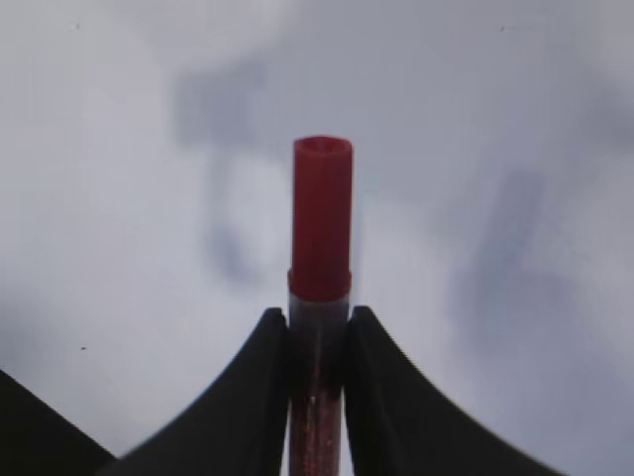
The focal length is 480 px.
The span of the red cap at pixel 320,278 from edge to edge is 0.5 in.
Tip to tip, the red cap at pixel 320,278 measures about 1.4 in.
